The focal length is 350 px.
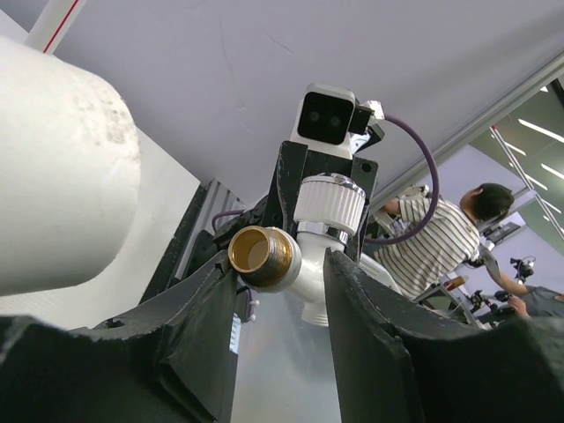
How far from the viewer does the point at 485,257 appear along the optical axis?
8.632 feet

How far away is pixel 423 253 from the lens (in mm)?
1929

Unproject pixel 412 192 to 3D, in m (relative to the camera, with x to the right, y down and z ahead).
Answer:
(0.686, -0.130, 1.833)

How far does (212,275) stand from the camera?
0.360ft

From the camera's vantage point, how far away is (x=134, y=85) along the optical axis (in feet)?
2.231

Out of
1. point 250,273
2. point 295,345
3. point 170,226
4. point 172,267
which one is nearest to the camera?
point 250,273

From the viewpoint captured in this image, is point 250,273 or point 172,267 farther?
point 172,267

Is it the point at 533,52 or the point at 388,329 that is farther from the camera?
the point at 533,52

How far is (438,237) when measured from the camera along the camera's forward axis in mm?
1890

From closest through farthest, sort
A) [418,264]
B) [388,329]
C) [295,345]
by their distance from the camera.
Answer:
[388,329], [295,345], [418,264]

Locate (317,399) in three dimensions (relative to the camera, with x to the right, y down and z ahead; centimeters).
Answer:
(5.7, 30.2, 56.9)

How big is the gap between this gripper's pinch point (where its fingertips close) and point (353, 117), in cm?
18.5

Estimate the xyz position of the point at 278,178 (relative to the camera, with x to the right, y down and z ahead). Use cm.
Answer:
(-0.3, -2.9, 26.1)

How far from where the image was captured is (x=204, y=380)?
0.094 m

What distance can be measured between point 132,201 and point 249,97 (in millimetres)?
685

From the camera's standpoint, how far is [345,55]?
664mm

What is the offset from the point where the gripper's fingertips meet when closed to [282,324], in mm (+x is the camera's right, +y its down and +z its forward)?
(0, 179, 480)

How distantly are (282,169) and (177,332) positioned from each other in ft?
0.659

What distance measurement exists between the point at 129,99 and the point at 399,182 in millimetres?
595

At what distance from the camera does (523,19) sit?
2.106 feet

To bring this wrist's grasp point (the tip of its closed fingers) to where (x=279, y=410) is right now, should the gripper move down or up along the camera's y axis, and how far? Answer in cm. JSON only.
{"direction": "down", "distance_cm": 25.5}

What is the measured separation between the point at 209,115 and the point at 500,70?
0.595 metres

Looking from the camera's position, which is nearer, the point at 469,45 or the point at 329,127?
the point at 329,127

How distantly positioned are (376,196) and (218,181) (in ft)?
1.192

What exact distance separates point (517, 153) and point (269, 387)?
12.255 ft

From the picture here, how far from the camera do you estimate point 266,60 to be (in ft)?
2.189

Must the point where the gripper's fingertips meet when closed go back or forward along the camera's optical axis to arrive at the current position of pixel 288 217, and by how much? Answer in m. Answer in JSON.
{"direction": "forward", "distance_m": 0.092}
